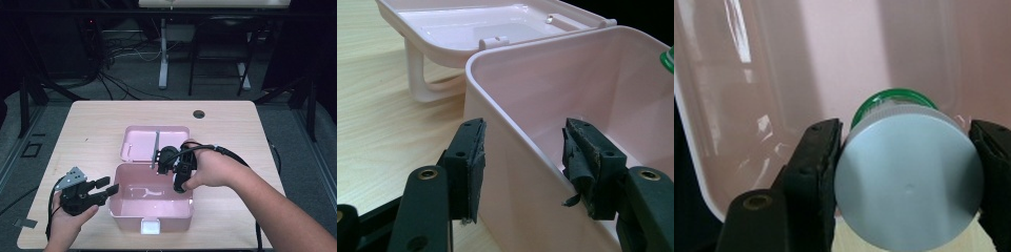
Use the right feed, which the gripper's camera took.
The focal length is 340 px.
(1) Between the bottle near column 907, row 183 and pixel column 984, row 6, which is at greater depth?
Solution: pixel column 984, row 6
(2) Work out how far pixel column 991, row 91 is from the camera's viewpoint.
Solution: 0.259 m
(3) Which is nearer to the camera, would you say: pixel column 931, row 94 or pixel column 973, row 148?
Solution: pixel column 973, row 148
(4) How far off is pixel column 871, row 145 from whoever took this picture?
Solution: 0.078 m
